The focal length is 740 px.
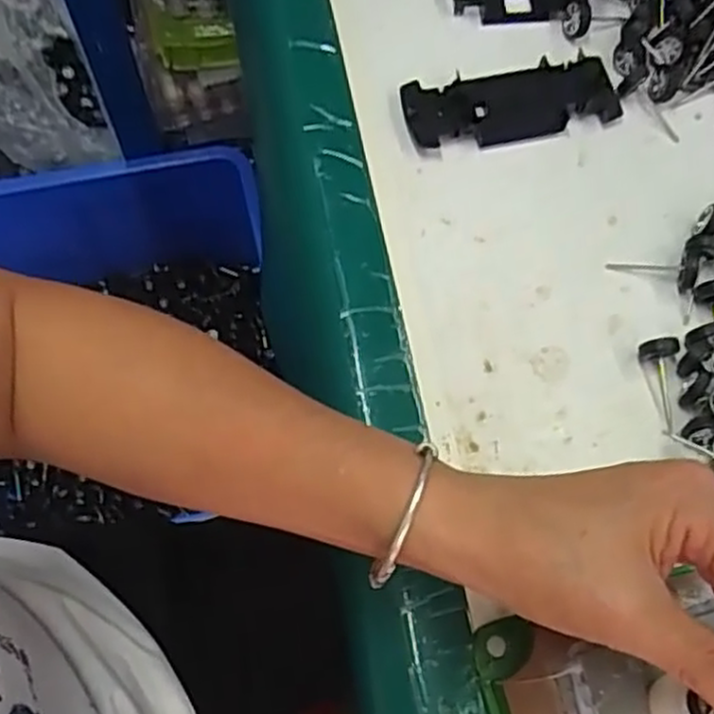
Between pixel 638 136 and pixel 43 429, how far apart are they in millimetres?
367

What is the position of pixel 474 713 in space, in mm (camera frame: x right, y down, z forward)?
(54, 164, 315)

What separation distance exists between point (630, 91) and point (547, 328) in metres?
0.165

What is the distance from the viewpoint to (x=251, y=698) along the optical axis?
1.808ft

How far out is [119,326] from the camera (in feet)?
1.025

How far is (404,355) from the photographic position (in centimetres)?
39.5

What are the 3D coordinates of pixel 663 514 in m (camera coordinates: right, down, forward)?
(0.099, 0.052, 0.231)

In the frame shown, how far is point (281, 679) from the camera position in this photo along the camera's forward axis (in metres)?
0.551

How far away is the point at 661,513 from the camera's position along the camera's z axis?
23.1cm

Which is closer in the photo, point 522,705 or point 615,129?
point 522,705

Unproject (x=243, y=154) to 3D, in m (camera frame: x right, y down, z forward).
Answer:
(-0.146, -0.253, 1.052)

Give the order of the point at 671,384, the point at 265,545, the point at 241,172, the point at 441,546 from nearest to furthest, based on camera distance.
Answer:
the point at 441,546
the point at 671,384
the point at 265,545
the point at 241,172

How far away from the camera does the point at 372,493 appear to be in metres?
0.264

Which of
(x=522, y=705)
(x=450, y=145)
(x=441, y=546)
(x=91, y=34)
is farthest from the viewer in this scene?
(x=91, y=34)

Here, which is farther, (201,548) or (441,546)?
(201,548)

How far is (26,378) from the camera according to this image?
0.289m

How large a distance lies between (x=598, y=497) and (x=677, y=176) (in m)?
0.275

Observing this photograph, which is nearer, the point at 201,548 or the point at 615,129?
the point at 615,129

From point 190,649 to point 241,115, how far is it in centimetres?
68.3

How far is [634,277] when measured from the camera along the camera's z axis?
416 millimetres

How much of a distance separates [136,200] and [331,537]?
2.678 feet

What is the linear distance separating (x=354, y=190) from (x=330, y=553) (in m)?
0.264

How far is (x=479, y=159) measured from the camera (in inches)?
17.86
